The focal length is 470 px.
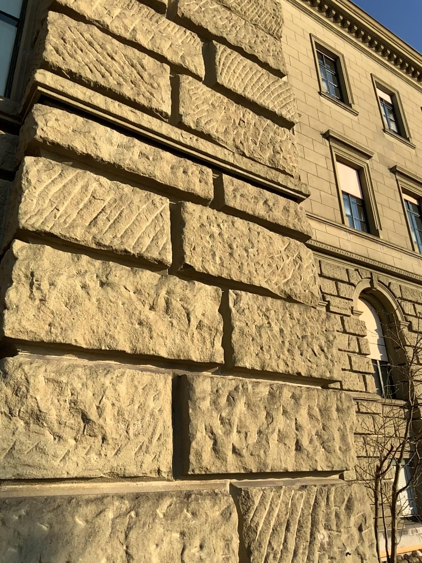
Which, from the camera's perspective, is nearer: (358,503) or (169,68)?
(358,503)

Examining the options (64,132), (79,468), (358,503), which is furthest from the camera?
(358,503)

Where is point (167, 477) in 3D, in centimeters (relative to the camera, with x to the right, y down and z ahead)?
(-19, 89, 206)

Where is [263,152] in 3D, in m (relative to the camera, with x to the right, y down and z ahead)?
(0.39, -0.89, 3.36)

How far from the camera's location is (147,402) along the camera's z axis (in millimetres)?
2084

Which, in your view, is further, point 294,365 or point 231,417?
point 294,365

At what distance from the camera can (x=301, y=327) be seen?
2.81 m

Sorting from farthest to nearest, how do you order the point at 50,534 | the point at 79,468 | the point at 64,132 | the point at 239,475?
1. the point at 64,132
2. the point at 239,475
3. the point at 79,468
4. the point at 50,534

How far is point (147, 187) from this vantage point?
2611mm

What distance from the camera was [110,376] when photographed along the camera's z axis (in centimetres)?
200

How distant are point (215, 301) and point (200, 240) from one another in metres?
0.37

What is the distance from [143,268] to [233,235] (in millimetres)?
686

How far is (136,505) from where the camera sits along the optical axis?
184 centimetres

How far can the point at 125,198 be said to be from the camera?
2.48 m

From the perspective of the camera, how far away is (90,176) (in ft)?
7.91

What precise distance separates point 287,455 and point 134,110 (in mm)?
2088

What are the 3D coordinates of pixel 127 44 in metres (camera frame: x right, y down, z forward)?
(-0.51, -1.44, 2.91)

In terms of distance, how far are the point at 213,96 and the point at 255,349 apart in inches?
71.4

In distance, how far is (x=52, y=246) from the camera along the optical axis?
219cm

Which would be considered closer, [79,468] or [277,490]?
[79,468]

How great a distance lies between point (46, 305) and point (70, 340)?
0.18 metres

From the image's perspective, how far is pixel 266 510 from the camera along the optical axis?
86.5 inches

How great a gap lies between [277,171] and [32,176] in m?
1.78
